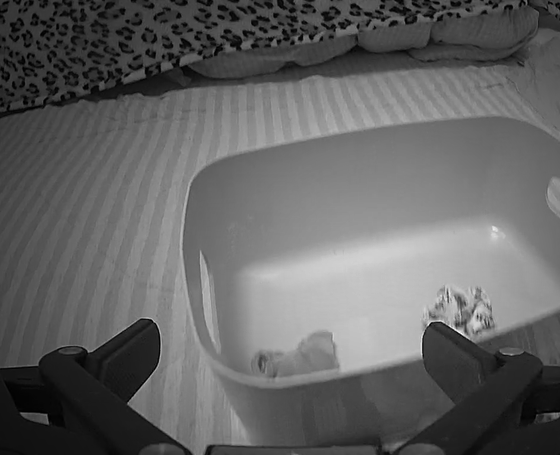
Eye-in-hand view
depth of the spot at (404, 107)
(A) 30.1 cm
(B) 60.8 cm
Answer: B
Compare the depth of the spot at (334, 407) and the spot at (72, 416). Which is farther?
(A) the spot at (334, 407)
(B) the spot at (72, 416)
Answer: A
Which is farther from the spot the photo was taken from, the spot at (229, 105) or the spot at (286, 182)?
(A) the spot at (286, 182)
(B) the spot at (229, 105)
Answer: B
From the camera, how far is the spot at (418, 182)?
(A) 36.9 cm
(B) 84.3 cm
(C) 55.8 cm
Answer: A
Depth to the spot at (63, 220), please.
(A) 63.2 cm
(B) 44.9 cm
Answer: B
